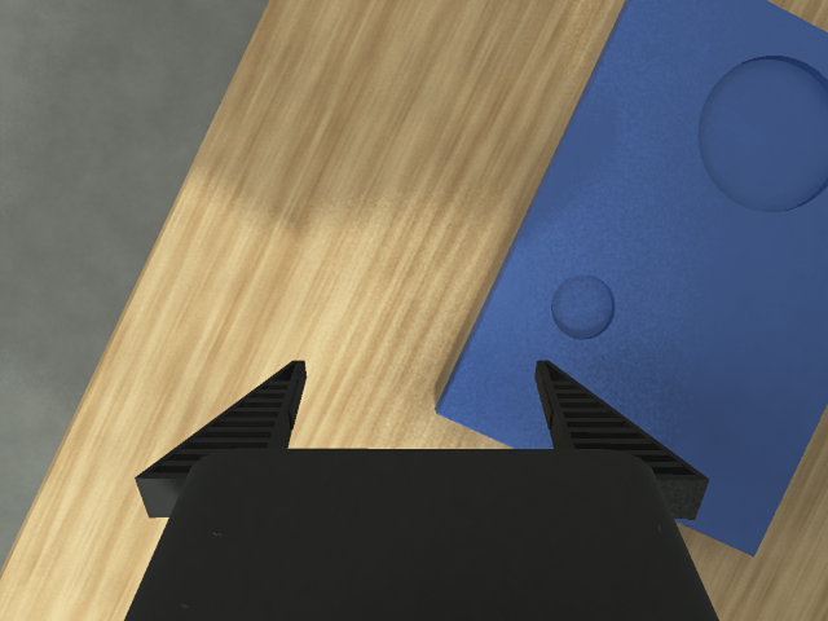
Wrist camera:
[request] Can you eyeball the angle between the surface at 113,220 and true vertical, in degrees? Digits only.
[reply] 90
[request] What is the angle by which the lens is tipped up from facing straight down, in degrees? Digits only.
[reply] 4
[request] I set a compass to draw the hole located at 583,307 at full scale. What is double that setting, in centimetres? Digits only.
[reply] 2.3
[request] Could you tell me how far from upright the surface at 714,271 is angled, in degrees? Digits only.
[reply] 90
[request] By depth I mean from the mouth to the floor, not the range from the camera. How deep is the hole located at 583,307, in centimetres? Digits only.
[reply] 0.3
